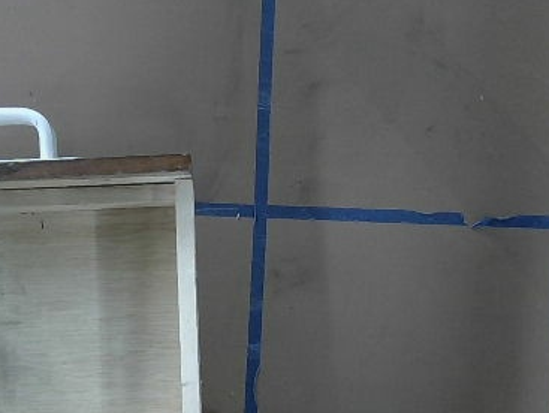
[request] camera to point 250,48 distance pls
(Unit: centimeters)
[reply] 52
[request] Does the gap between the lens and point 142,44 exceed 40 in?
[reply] nope
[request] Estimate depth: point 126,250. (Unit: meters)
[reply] 0.40
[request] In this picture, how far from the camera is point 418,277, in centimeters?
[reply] 53
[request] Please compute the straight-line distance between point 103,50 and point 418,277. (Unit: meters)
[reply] 0.29
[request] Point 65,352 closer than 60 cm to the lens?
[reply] yep
